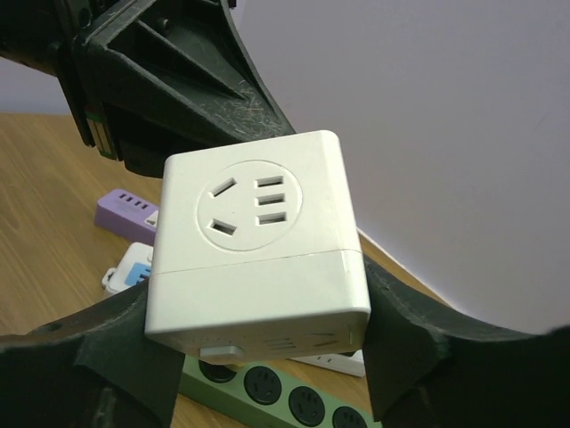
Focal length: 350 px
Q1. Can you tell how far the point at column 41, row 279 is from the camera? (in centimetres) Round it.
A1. 34

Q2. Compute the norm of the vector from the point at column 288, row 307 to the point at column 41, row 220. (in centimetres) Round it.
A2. 42

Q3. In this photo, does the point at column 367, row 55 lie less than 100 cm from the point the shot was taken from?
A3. Yep

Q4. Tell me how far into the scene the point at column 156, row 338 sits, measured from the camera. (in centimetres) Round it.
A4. 9

